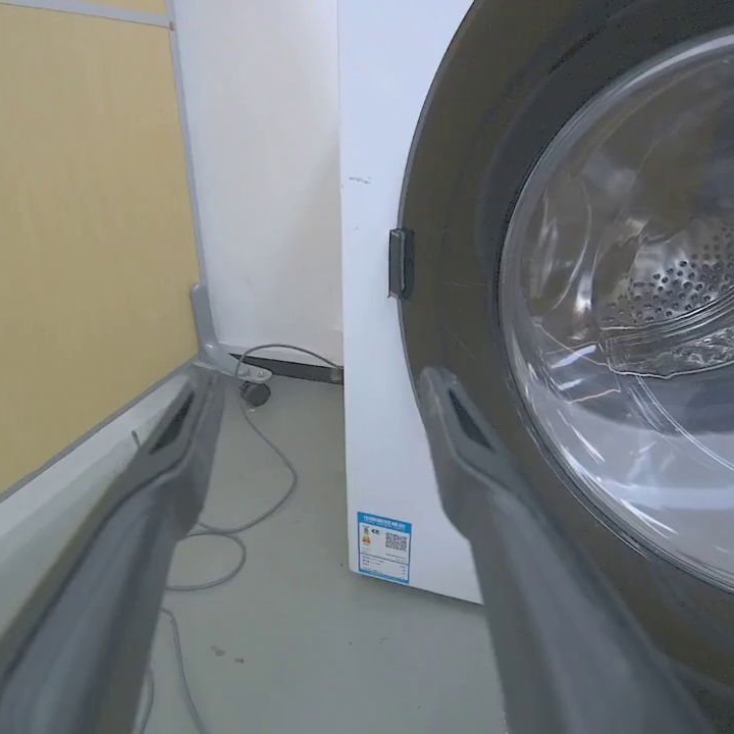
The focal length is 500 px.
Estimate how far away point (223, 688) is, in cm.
57.9
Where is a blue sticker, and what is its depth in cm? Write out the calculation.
Pixel: (383, 536)
Endpoints: (358, 546), (410, 550)
Apparent span = sqrt((410 - 358)^2 + (550 - 546)^2) = 52 px
Physical span: about 6.7 cm
Depth = focal length * physical span / apparent span = 500 * 6.7 / 52 = 64.4 cm
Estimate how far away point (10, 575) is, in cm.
74.7
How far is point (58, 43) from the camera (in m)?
0.733
